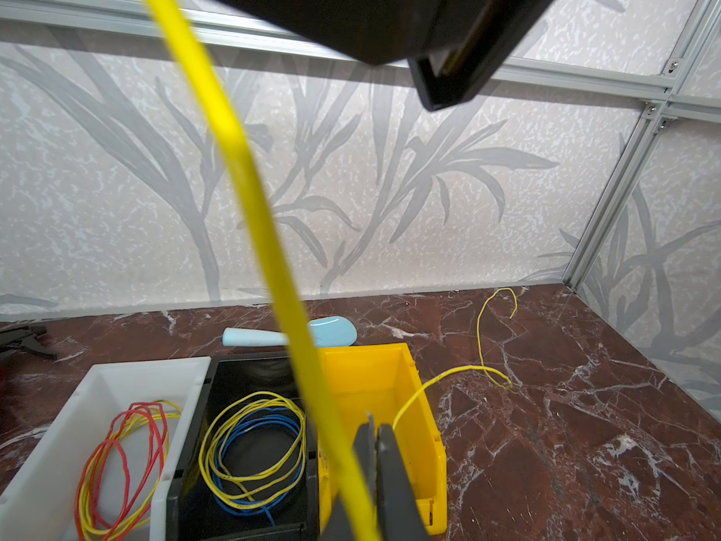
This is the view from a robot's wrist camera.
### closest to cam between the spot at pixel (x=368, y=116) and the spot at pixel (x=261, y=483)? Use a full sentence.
Checking the spot at pixel (x=368, y=116) against the spot at pixel (x=261, y=483), the one with less depth is the spot at pixel (x=261, y=483).

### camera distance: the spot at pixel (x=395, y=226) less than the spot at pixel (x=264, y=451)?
No.

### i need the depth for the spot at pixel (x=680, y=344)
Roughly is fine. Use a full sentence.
The distance from the camera to the spot at pixel (x=680, y=344) is 528 mm.

